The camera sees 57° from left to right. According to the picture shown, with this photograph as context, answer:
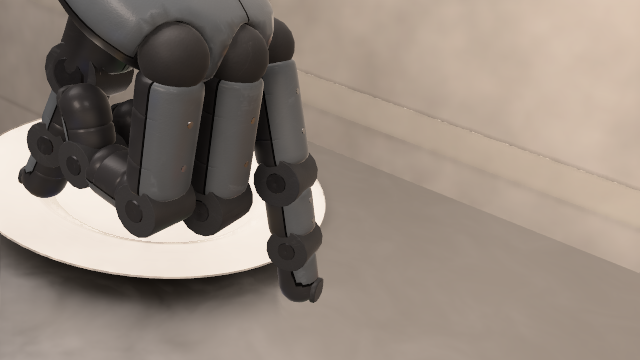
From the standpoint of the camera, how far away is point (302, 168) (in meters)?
0.199

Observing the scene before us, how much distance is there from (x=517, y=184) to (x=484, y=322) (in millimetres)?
460

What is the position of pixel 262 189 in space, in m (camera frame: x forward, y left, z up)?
(0.201, 0.020, -0.003)

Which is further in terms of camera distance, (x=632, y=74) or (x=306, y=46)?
(x=306, y=46)

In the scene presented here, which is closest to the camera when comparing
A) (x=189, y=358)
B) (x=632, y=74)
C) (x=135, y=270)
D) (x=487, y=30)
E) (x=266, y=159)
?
(x=266, y=159)

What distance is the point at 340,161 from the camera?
0.680 m

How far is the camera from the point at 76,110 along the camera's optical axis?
0.173 m

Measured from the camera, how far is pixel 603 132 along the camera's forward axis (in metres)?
0.795

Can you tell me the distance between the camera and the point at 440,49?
0.865m

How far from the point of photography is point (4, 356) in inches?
13.14

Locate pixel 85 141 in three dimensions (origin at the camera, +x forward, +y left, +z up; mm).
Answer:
(176, 71, 12)

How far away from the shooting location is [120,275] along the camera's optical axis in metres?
0.418

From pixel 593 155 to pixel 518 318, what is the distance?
1.411 ft

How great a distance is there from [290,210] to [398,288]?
293 millimetres

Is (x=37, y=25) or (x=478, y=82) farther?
(x=37, y=25)

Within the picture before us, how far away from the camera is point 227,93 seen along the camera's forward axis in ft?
0.550

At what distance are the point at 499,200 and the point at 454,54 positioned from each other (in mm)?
231

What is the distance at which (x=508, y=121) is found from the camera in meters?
0.850

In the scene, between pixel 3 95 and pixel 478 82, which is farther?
pixel 3 95

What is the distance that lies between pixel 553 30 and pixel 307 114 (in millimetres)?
410

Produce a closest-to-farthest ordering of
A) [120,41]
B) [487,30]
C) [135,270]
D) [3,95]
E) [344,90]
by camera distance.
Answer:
[120,41]
[135,270]
[487,30]
[344,90]
[3,95]

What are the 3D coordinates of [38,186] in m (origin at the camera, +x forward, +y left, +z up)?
(0.239, 0.115, -0.003)

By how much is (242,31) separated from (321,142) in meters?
0.845
